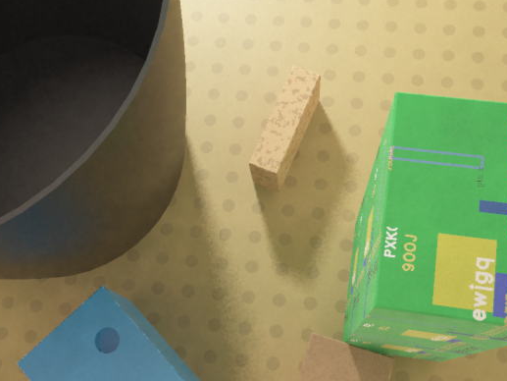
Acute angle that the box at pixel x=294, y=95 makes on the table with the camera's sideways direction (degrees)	67
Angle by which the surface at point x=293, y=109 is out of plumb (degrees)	90
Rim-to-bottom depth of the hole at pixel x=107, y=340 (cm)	0.7
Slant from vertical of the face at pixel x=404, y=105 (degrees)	90
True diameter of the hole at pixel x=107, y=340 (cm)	1.5
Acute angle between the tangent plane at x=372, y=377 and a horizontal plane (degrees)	0
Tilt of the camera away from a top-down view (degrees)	17
